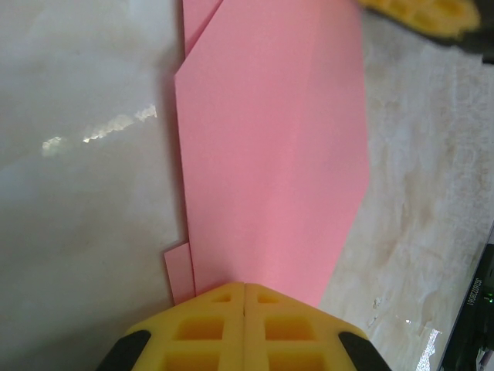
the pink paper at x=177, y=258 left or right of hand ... left
